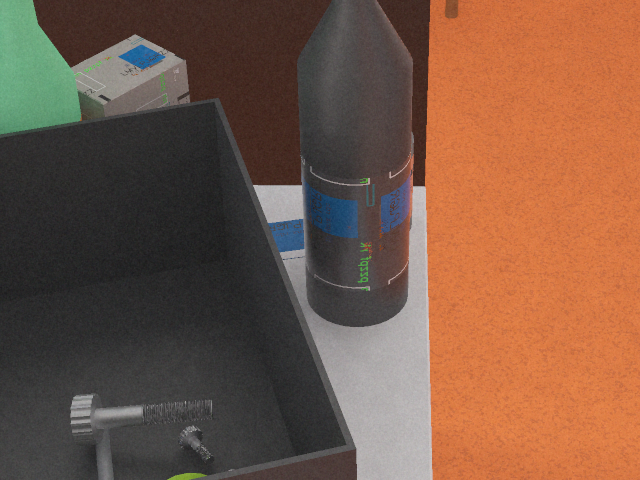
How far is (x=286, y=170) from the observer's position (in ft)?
5.680

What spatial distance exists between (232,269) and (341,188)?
0.599 ft

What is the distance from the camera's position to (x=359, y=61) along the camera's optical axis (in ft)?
3.282

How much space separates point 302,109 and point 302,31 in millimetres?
575

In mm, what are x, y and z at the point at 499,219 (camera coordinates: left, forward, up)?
(-318, 2424, 36)

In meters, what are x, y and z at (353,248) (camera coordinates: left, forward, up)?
(-0.027, 1.097, -0.007)

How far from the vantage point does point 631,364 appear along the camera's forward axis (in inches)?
84.00

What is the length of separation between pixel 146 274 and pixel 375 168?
0.265m

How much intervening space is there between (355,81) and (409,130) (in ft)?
0.259

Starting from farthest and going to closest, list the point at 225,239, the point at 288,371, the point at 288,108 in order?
the point at 288,108 → the point at 225,239 → the point at 288,371

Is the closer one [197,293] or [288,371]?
[288,371]

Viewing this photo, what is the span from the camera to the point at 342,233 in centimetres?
109.0

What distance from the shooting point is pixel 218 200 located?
1178mm

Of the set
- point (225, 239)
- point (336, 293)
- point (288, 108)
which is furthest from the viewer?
point (288, 108)

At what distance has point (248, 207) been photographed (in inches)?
40.85

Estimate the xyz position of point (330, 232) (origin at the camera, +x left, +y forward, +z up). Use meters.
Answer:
(-0.008, 1.094, 0.006)

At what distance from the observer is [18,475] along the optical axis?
102.9 centimetres

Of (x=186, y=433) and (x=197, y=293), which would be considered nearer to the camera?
(x=186, y=433)

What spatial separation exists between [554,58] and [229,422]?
1926 mm

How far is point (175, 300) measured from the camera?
117.9cm

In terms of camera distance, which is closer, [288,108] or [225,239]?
[225,239]

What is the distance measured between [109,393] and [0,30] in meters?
0.299

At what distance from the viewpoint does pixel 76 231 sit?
1158 millimetres
